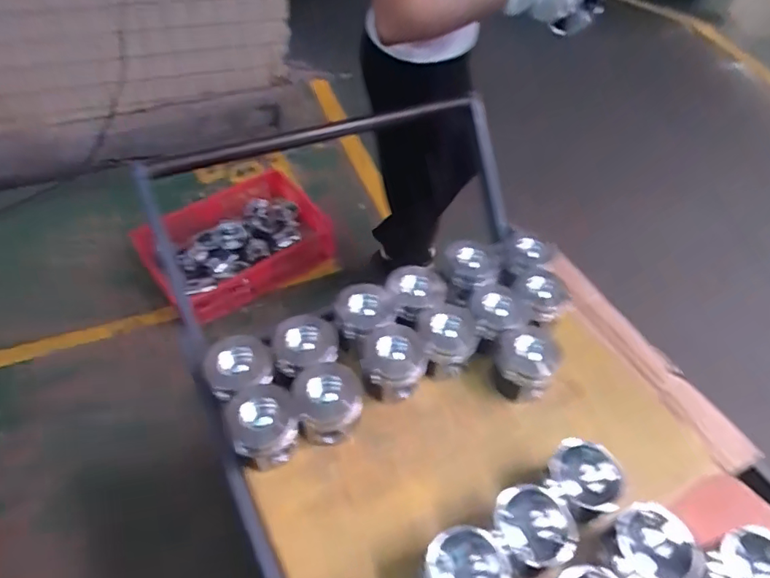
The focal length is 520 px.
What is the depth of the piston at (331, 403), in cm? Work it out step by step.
Edge pixels: (327, 363), (327, 445)
Actual size: about 12.4 cm
Size in pixels = 445 - 363 = 82 px
Depth = focal length * actual size / size in pixels = 520 * 12.4 / 82 = 78.6 cm
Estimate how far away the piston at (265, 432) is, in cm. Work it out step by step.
Edge pixels: (260, 384), (260, 469)
Actual size: about 12.4 cm
Size in pixels = 469 - 384 = 85 px
Depth = focal length * actual size / size in pixels = 520 * 12.4 / 85 = 75.9 cm
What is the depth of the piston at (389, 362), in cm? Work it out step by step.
Edge pixels: (393, 323), (393, 401)
Actual size: about 12.7 cm
Size in pixels = 401 - 323 = 78 px
Depth = focal length * actual size / size in pixels = 520 * 12.7 / 78 = 84.7 cm
